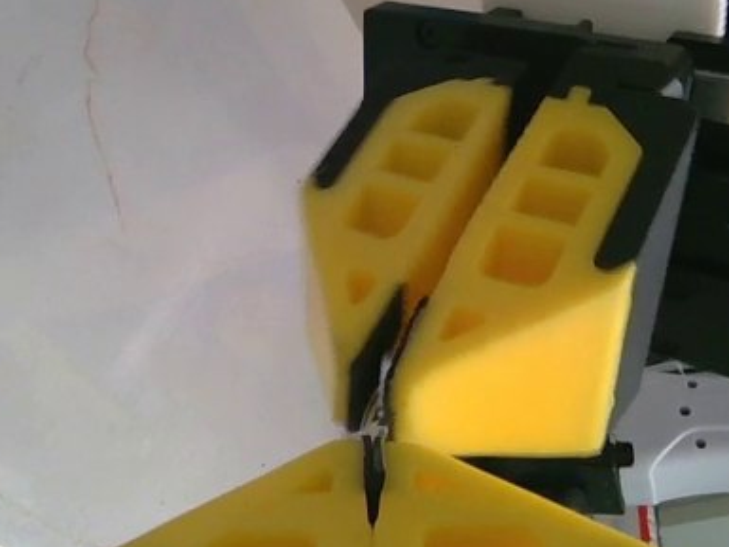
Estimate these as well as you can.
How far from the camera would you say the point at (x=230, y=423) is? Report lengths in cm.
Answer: 38.5 cm.
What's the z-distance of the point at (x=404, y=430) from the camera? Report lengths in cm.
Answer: 10.5 cm.
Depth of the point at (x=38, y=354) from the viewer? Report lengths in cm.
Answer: 30.1 cm.
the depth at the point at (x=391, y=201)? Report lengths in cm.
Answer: 12.3 cm.
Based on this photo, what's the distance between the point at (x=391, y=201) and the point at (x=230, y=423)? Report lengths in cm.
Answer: 28.6 cm.
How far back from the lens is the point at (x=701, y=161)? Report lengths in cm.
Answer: 15.1 cm.
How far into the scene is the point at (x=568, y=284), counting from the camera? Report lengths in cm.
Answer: 10.4 cm.
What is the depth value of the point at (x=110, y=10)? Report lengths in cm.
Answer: 37.0 cm.
